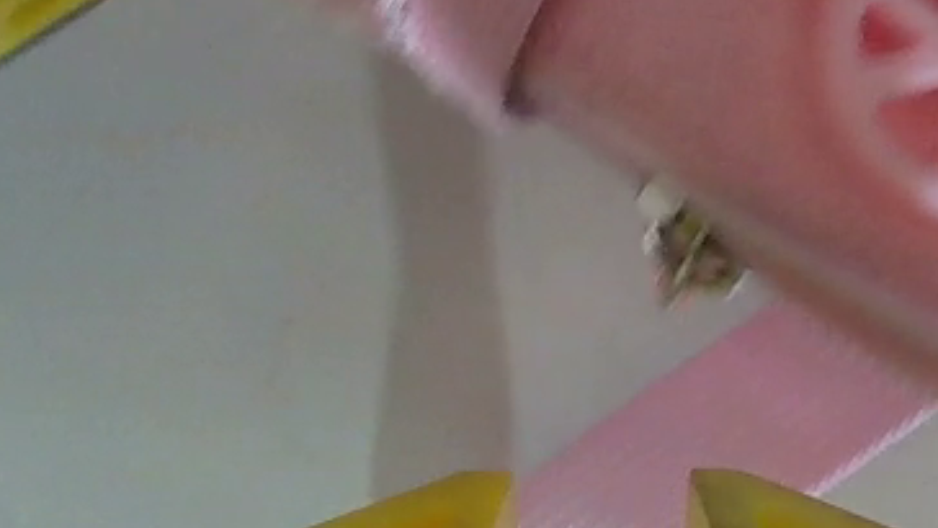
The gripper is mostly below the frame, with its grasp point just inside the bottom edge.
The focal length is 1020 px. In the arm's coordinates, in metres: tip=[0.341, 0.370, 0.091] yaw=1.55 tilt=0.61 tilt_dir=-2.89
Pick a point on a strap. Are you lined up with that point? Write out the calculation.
Strap: pixel (802, 410)
Where the gripper would land if it went straight down: (678, 429)
Gap right in the image ≈ 0.019 m
Gap up in the image ≈ 0.003 m
Image right, in the arm's axes = (cos(yaw), sin(yaw)) = (cos(1.55), sin(1.55)) = (0.021, 1.000)
Image up, in the arm's axes = (-sin(yaw), cos(yaw)) = (-1.000, 0.021)
Move = gap right × image right + gap up × image up = 0.019 × (0.021, 1.000) + 0.003 × (-1.000, 0.021) = (-0.003, 0.019) m
New position = tip + move = (0.341, 0.370) + (-0.003, 0.019) = (0.338, 0.389) m
Length of the move = √((-0.003)² + 0.019²) = 0.019 m
Lined up (within 0.02 m)? 0.019 < 0.02, so yes
